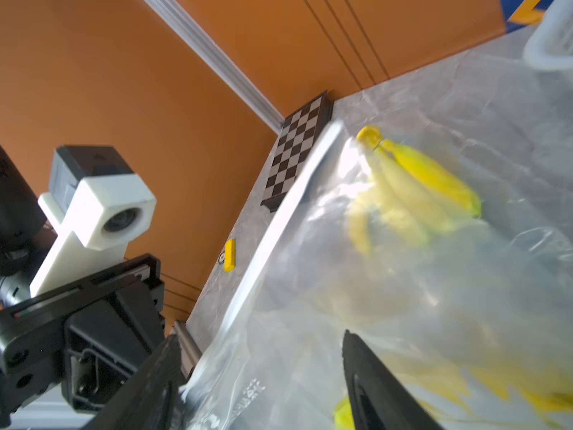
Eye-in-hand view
> Which is closest to the camera between point [434, 89] and point [134, 347]?
The nearer to the camera, of point [434, 89] and point [134, 347], is point [134, 347].
> What's the straight distance from point [134, 347] over to point [260, 48] in mm?
A string stretched from point [134, 347] to point [260, 48] would measure 747 mm.
> I'm wondering how far point [6, 409] is from point [186, 48]. I need it in mm.
As the crow flies, point [186, 48] to point [6, 409] is 840 mm.
> Estimate the distance between the camera and point [186, 48]. I need it in mm.
Point [186, 48] sits 705 mm from the camera.
